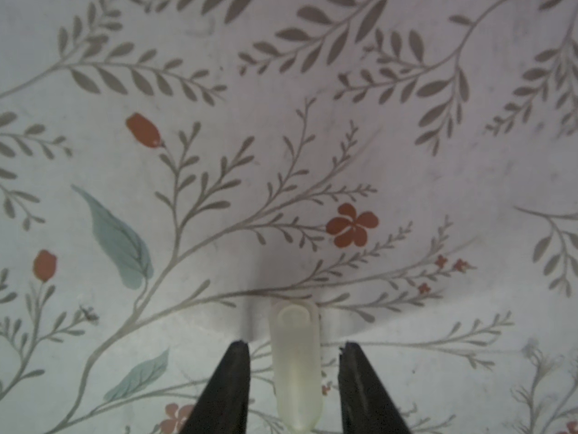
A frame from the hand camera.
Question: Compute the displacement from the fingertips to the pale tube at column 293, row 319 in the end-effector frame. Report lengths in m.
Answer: For the jaws to reach the pale tube, they need to travel 0.001 m right, 0.009 m up and 0.006 m forward.

